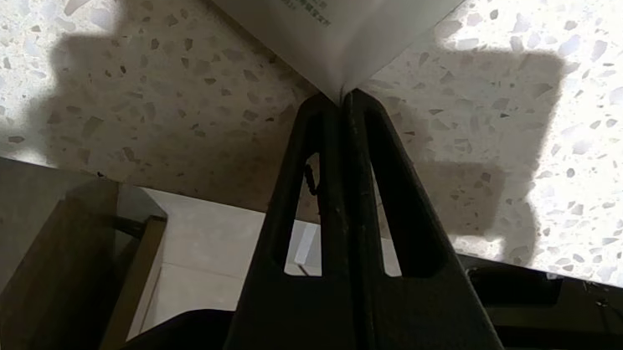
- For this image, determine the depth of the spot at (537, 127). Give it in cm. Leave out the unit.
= 12.8
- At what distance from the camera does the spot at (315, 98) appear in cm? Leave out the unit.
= 12.3
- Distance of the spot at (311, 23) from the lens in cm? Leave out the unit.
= 11.1
